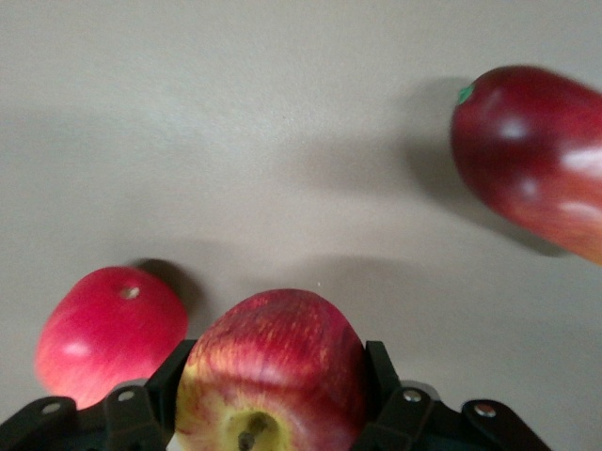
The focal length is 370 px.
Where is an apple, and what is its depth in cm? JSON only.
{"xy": [273, 381], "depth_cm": 11.2}
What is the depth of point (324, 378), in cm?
11.5
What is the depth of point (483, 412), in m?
0.10
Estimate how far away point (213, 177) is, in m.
0.22
